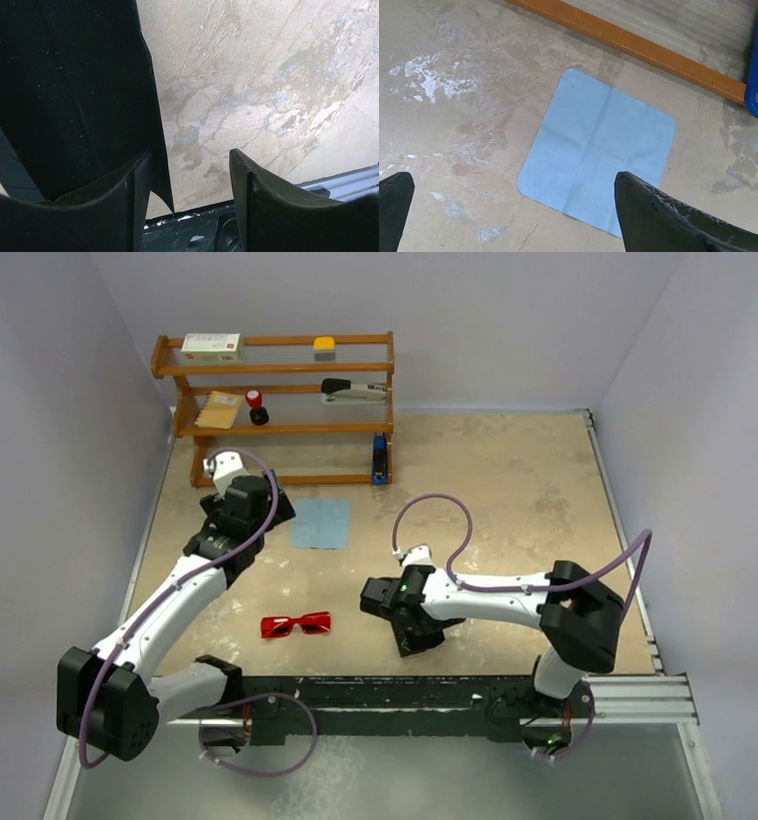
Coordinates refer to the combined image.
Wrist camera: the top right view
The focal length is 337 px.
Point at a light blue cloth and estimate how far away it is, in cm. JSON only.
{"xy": [600, 147], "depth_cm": 33.1}
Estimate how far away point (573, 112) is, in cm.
33.2
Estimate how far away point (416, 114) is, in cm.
30.1
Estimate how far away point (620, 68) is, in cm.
35.2
